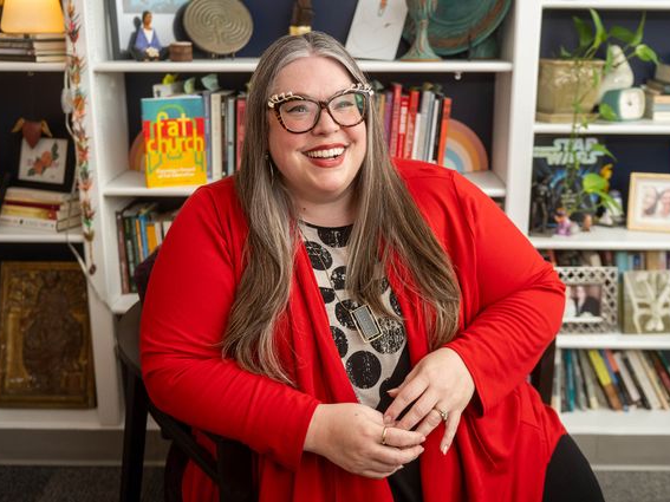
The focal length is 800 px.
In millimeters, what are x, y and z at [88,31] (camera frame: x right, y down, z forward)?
(-679, -604, 2215)

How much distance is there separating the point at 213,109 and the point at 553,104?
1.01m

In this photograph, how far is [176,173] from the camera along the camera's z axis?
2.38 m

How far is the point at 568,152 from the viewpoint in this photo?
98.2 inches

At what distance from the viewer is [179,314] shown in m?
1.47

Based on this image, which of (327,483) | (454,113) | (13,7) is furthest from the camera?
(454,113)

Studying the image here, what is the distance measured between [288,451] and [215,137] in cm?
126

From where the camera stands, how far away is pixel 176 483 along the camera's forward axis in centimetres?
166

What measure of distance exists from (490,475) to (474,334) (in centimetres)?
27

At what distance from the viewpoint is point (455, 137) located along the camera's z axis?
2.59 m

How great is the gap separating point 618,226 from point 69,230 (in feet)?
5.67

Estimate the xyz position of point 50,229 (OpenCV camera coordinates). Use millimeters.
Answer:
(-874, -65, 2472)

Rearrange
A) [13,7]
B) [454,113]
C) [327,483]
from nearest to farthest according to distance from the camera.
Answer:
[327,483], [13,7], [454,113]

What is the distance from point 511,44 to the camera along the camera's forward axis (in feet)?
7.55

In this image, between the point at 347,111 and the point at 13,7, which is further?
the point at 13,7

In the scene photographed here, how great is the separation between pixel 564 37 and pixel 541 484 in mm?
1522

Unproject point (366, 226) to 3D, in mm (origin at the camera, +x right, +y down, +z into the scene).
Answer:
(63, -49, 1590)

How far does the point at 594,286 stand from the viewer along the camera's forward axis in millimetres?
2501

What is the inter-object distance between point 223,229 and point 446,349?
0.48 m

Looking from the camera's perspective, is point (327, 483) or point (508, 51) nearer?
point (327, 483)

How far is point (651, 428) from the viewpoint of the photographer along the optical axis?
2517 millimetres

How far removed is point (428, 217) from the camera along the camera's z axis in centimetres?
164

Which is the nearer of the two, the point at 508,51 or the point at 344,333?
the point at 344,333
